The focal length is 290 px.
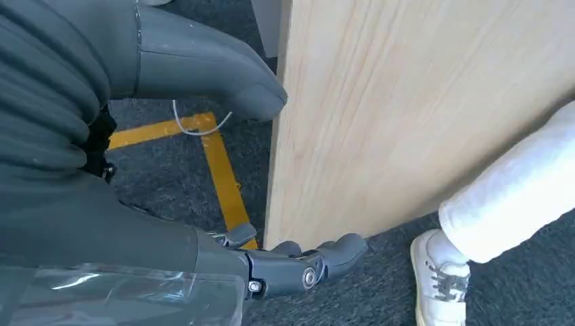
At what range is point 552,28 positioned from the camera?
1.030ft

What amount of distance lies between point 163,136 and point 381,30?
0.808m

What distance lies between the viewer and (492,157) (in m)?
0.615

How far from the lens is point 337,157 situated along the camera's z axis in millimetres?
366

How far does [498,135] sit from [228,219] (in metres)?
0.638

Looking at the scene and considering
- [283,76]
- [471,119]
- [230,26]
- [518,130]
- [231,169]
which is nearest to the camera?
[283,76]

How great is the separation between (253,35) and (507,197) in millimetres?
977

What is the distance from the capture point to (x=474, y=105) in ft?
1.287

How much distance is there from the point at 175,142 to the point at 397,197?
0.652m

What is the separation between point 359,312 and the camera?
0.678 meters

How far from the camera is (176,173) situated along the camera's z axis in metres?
0.840

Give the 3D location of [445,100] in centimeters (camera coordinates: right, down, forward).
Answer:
(18.9, -7.7, 35.1)

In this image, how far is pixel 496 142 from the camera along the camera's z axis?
1.807ft

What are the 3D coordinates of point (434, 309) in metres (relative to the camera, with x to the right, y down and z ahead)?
(0.320, 0.314, 0.633)

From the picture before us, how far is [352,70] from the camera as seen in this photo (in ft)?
0.822

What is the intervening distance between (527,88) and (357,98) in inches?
11.91

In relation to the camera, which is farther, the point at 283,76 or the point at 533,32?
the point at 533,32

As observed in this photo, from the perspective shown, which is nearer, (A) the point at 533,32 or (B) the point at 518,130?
(A) the point at 533,32

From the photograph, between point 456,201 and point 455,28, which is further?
point 456,201

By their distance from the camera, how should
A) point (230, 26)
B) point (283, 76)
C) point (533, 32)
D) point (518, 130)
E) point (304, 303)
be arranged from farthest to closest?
1. point (230, 26)
2. point (304, 303)
3. point (518, 130)
4. point (533, 32)
5. point (283, 76)

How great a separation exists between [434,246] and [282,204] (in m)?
0.444

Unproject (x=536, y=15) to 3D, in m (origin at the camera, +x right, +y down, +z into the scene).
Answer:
(0.243, -0.146, 0.285)

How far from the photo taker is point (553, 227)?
2.852 ft
